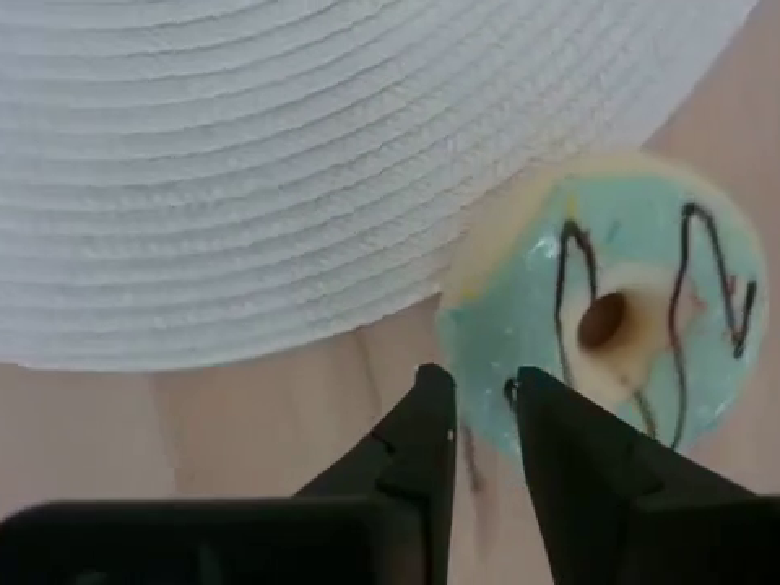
Query: side-to-side offset of the disc located at x=239, y=163 from fingertips
Give it in millimeters. Return JSON. Use signs: + is left.
Result: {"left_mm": 56}
Query: Compute the distance along the gripper's forward axis from the finger tips to the disc located at x=239, y=163. Give it in millimeters. Return JSON.
Result: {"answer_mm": 26}
